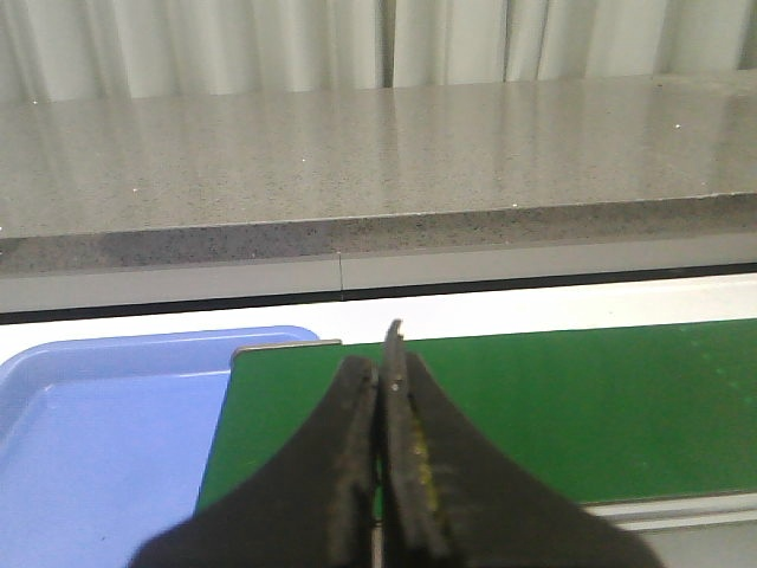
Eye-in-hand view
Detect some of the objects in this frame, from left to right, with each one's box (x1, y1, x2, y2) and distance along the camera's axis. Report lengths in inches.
- blue plastic tray: [0, 327, 317, 568], 17.0 in
- green tray: [198, 320, 757, 508], 13.8 in

